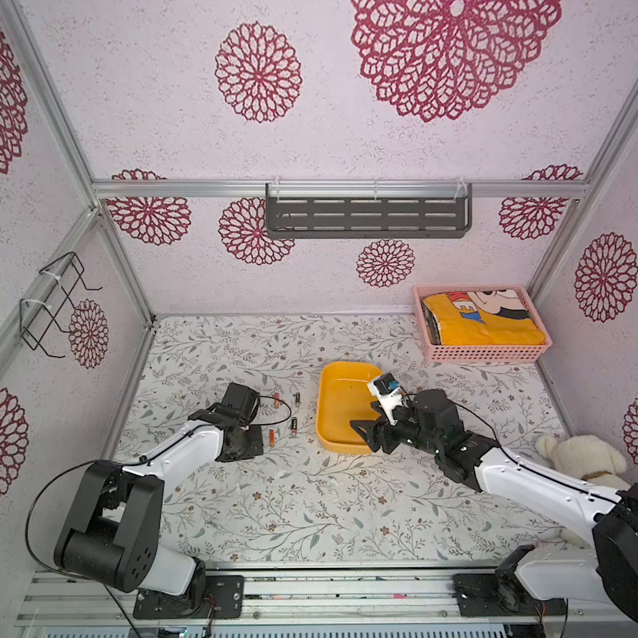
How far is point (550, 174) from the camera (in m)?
0.956
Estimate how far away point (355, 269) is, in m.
1.174
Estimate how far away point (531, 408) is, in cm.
103.2
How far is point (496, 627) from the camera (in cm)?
72.7
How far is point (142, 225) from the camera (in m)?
1.042
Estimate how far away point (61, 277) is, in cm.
80.6
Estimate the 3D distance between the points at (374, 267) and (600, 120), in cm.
60.0
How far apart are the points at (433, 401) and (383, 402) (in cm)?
10.9
